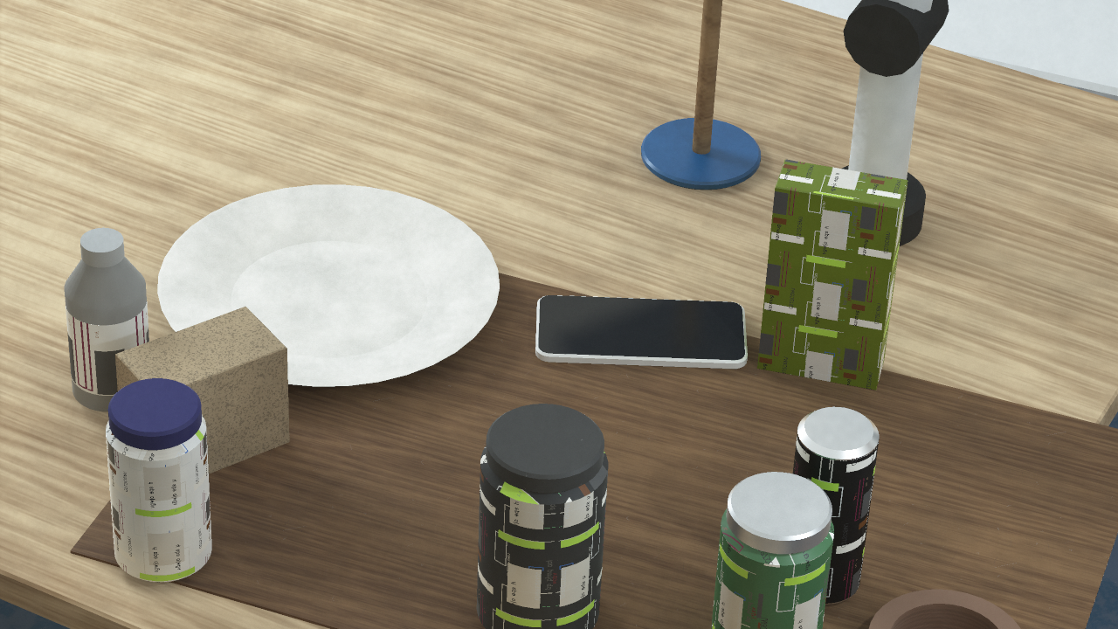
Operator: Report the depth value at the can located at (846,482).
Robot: Approx. 1.88 m.
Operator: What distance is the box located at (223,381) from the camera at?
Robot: Approx. 2.00 m.
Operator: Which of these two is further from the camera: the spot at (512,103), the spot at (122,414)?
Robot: The spot at (512,103).
